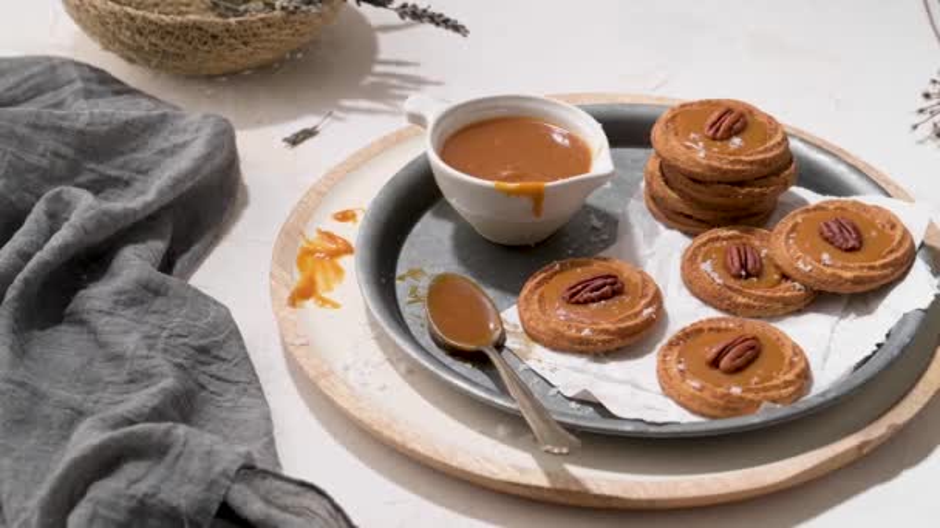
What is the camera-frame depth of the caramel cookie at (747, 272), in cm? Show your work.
Opposite edges: (686, 288), (810, 288)
Actual size parallel to the image plane ≈ 5.6 cm
Apparent size = 810 - 686 = 124 px
Focal length ≈ 2370 px
Distance from the camera = focal length * actual size / apparent size = 2370 * 5.6 / 124 = 107.0 cm
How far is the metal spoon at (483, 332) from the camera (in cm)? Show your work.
Opposite edges: (441, 273), (551, 453)
Actual size parallel to the image plane ≈ 9.5 cm
Apparent size = sqrt((551 - 441)^2 + (453 - 273)^2) = 211 px
Distance from the camera = focal length * actual size / apparent size = 2370 * 9.5 / 211 = 106.7 cm
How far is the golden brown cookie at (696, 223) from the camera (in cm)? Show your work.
Opposite edges: (643, 193), (766, 223)
Actual size parallel to the image plane ≈ 6.0 cm
Apparent size = sqrt((766 - 643)^2 + (223 - 193)^2) = 127 px
Distance from the camera = focal length * actual size / apparent size = 2370 * 6.0 / 127 = 112.0 cm
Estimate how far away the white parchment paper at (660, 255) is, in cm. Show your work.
Opposite edges: (510, 306), (930, 304)
Actual size parallel to the image plane ≈ 18.8 cm
Apparent size = sqrt((930 - 510)^2 + (306 - 304)^2) = 420 px
Distance from the camera = focal length * actual size / apparent size = 2370 * 18.8 / 420 = 106.1 cm
